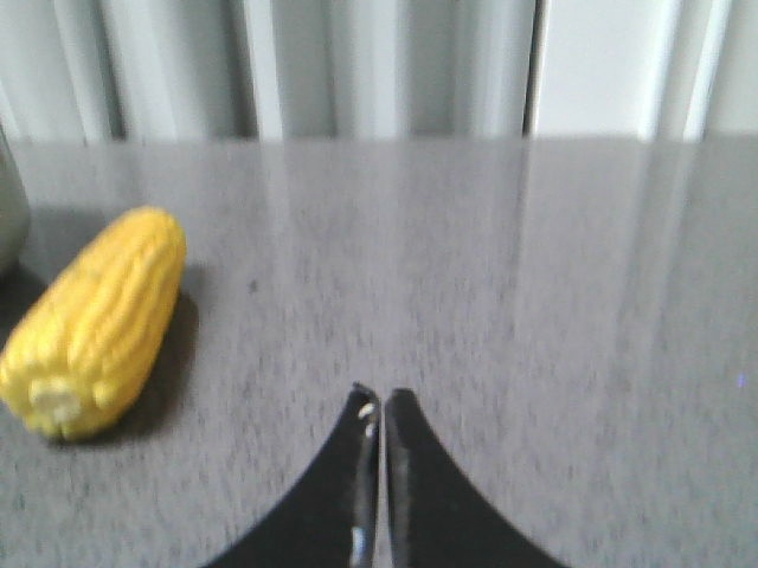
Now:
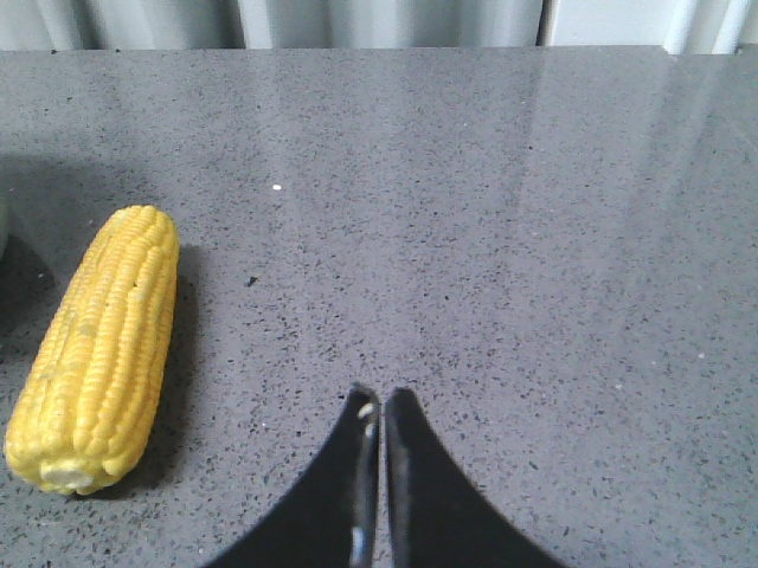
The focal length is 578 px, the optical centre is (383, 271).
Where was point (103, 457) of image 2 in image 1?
[96, 378]
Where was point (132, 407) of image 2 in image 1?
[129, 343]
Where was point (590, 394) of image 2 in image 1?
[591, 364]
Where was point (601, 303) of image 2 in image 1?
[596, 300]
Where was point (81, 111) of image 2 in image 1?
[103, 177]
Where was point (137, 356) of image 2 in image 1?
[140, 307]
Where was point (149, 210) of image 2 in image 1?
[162, 210]
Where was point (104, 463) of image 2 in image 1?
[96, 389]
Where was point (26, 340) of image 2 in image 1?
hidden
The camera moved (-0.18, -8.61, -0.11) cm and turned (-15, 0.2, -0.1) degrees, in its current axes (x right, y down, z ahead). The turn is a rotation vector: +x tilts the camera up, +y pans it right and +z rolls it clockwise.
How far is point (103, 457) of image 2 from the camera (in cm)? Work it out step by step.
Match in image 1: (96, 378)
Lens distortion: small
Corrected for the turn = (96, 378) rotated by (15, -0.2, 0.1) degrees = (97, 225)
Parallax in y = 225 - 457 = -232 px
Pixels from centre = 225 - 271 = -46 px
Depth = (focal length · move down - pixels from centre · move ahead) / parallax = (578 · (-8.61) - (-46) · (-0.11)) / (-232) = (-4976.58 - 5.06) / (-232) = -4981.64 / (-232) = 21.5 cm
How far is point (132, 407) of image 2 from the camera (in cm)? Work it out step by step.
Match in image 1: (129, 343)
Lens distortion: small
Corrected for the turn = (129, 343) rotated by (15, -0.2, 0.1) degrees = (126, 190)
Parallax in y = 190 - 407 = -217 px
Pixels from centre = 190 - 271 = -81 px
Depth = (focal length · move down - pixels from centre · move ahead) / parallax = (578 · (-8.61) - (-81) · (-0.11)) / (-217) = (-4976.58 - 8.91) / (-217) = -4985.49 / (-217) = 23.0 cm
